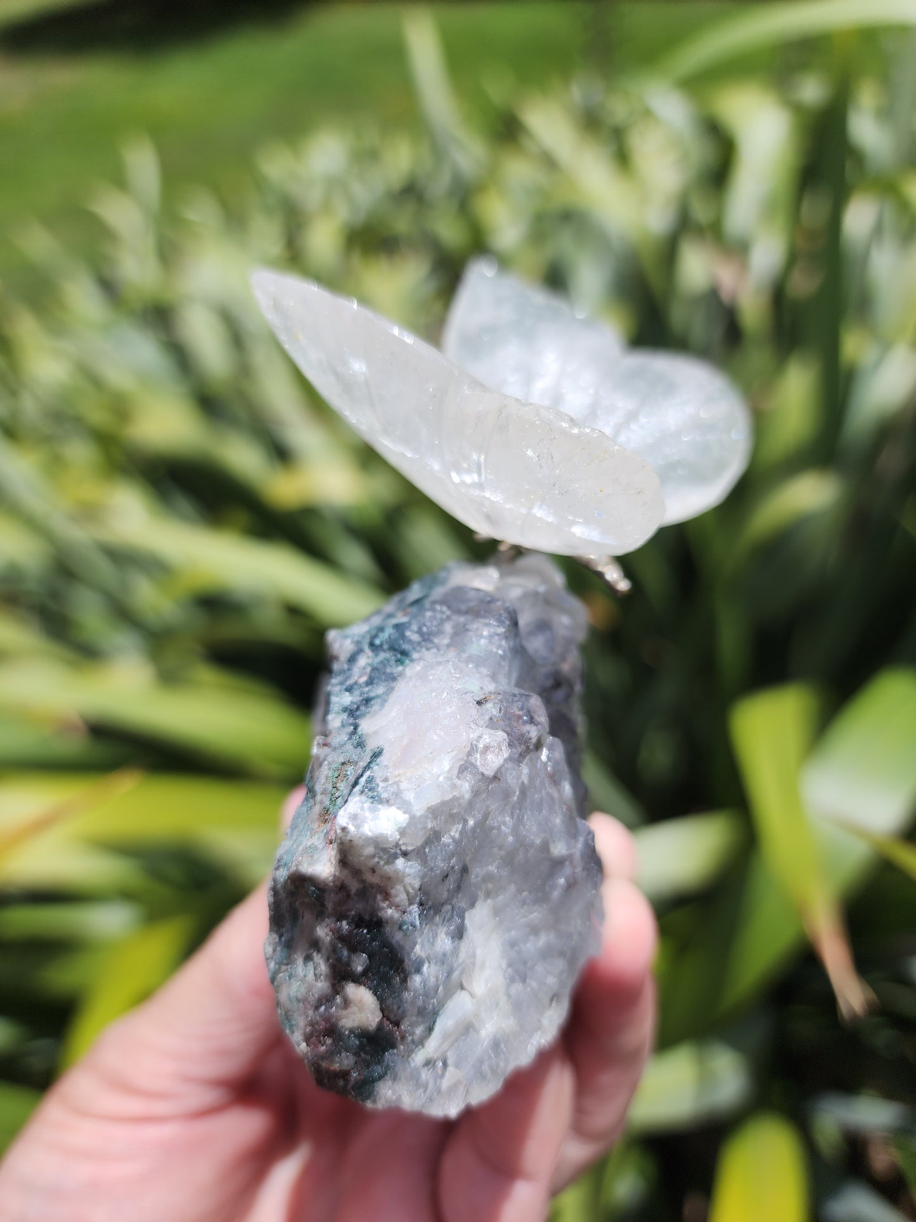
Which object has the greater depth, the translucent crystal wing @ 466,429 or pixel 644,387?
Pixel 644,387

Work out how far the rough crystal specimen is from the camera's viewpoint. Give it in metres.
0.162 m

depth from camera for pixel 485,475
Give it in metres.
0.174 m

From where this photo was taken, how far away is pixel 492,765? Give it in metres.
0.165 m

